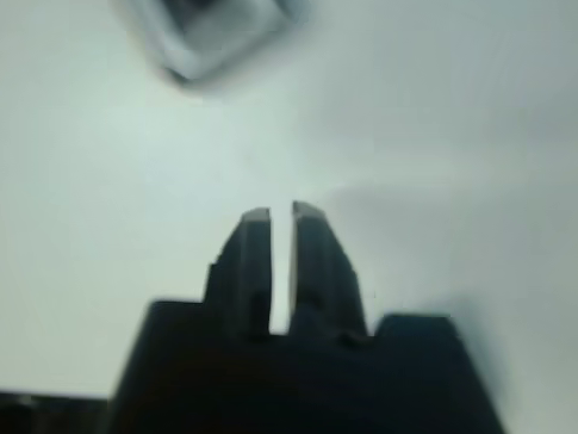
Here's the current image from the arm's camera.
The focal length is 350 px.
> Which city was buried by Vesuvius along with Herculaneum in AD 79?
Pompeii was buried by the eruption.
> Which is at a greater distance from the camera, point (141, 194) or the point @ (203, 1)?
Point (141, 194)
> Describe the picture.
A blurry view from above shows a dark gripper over a pale, plain surface, with a grey and black object partly visible at the top.
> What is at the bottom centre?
a dark two-fingered gripper
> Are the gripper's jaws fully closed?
No, there is a narrow gap between them.
